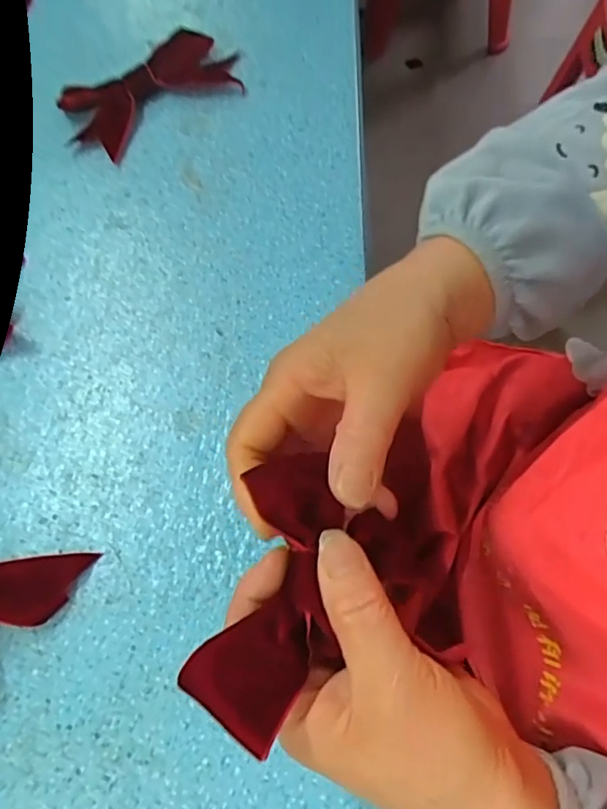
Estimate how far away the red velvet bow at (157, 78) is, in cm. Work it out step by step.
Opposite edges: (70, 140), (238, 55)
Real size: about 14.5 cm
Apparent size = sqrt((238 - 70)^2 + (140 - 55)^2) = 188 px
Focal length: about 560 px
Distance from the camera = focal length * real size / apparent size = 560 * 14.5 / 188 = 43.2 cm
